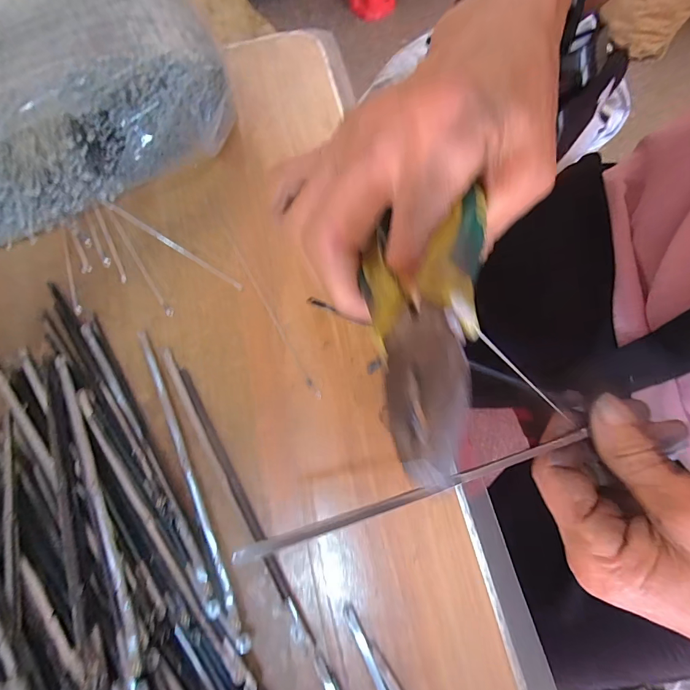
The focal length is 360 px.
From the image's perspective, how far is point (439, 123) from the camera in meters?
0.112

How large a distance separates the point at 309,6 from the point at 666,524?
5.565ft

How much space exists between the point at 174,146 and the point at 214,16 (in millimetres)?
170

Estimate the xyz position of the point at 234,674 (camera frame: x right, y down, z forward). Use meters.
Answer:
(-0.054, 0.160, 0.177)

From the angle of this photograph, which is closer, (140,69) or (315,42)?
(140,69)

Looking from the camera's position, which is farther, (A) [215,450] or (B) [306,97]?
(B) [306,97]

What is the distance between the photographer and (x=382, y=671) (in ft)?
0.597

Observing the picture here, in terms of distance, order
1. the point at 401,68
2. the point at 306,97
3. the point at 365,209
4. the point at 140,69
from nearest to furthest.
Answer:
the point at 365,209
the point at 140,69
the point at 306,97
the point at 401,68

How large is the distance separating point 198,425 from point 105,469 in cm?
5.5

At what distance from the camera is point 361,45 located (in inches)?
47.02

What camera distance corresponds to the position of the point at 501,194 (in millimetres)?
137

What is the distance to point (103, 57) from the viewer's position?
212mm

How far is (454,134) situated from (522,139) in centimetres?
3.4

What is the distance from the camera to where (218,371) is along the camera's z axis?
232 mm

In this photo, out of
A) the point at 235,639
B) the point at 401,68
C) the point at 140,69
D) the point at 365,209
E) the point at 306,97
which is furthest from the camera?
the point at 401,68

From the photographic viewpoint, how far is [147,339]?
0.242 meters

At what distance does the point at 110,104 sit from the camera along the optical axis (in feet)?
0.711

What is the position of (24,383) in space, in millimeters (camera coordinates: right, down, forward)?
(-206, 25, 234)

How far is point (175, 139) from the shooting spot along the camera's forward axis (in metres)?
0.264

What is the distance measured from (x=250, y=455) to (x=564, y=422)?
6.73 inches

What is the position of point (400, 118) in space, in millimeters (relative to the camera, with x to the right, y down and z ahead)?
(18, -73, 117)

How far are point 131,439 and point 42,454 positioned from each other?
0.054 meters
